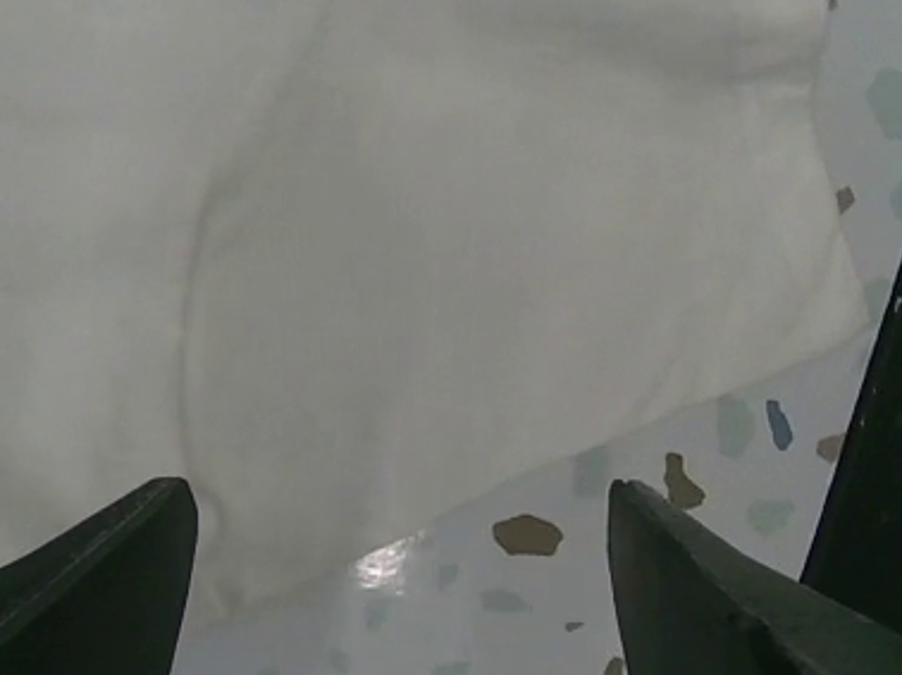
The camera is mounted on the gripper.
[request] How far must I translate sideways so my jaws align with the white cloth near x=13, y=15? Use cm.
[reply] left 9 centimetres
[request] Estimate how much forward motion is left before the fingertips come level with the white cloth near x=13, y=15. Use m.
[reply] ~0.12 metres
